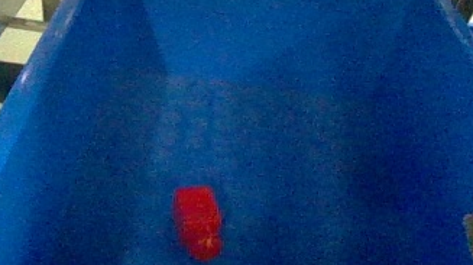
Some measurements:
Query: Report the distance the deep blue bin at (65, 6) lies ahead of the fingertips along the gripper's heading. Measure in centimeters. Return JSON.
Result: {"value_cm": 35.3}
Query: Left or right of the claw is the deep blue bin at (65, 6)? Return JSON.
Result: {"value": "left"}
